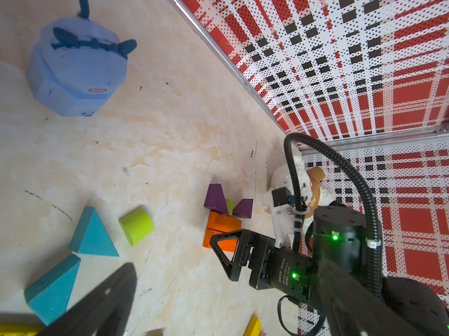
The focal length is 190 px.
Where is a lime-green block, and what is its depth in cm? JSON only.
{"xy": [135, 223], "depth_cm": 23.5}
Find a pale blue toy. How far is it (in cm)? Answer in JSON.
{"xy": [77, 68], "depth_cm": 13.8}
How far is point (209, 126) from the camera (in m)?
0.375
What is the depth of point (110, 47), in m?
0.146
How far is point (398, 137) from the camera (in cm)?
64.8
